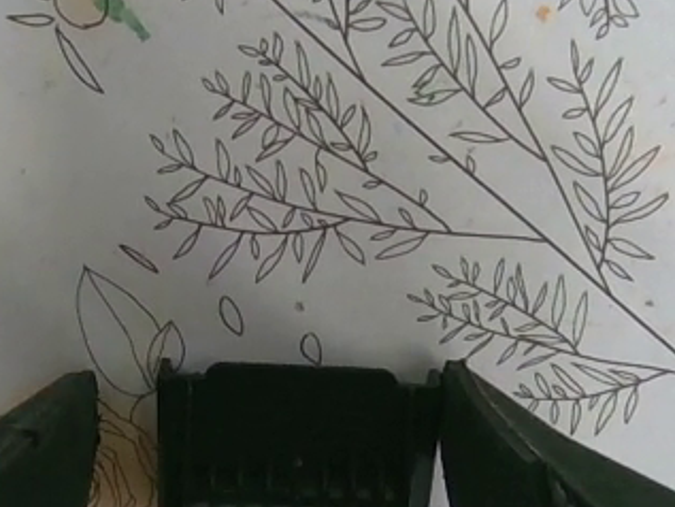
Query: Say whether the black comb at [290, 459] is located less than 7 cm from the camera that shot this.
Result: No
Query: Say whether point [652, 454] is located less than 20 cm from the camera that shot this.
Result: Yes
Query: Say whether the table at [552, 15] is located less than 31 cm from the camera that shot this.
Result: Yes
Query: Say whether point [147, 3] is located less than 28 cm from the camera that shot this.
Result: Yes
Query: Say whether point [239, 367] is located less than 7 cm from the camera that shot this.
Result: No
Query: Say whether point [571, 337] is located less than 30 cm from the camera that shot this.
Result: Yes
